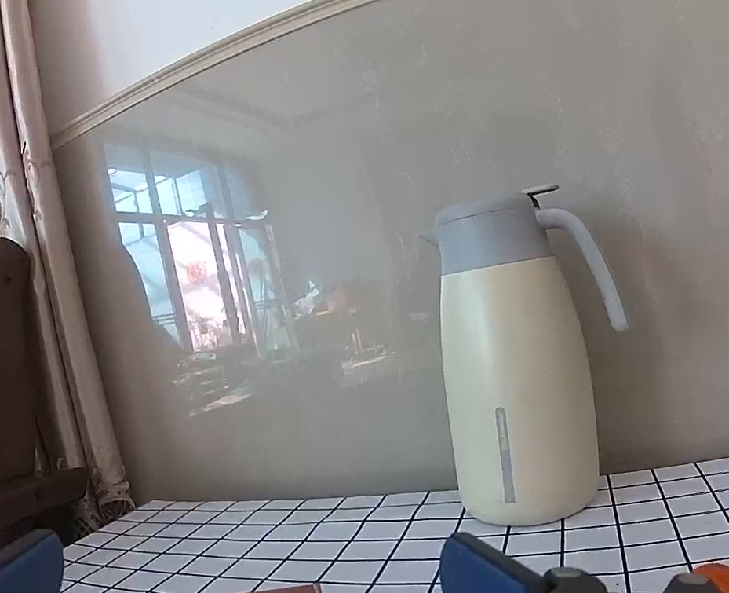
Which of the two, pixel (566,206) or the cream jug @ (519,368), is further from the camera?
pixel (566,206)
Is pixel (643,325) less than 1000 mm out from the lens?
yes
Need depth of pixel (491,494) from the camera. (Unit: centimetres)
46.1
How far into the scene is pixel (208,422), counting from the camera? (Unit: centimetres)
71.3
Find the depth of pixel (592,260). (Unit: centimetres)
45.6
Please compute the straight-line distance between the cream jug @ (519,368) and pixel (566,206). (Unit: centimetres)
20.5
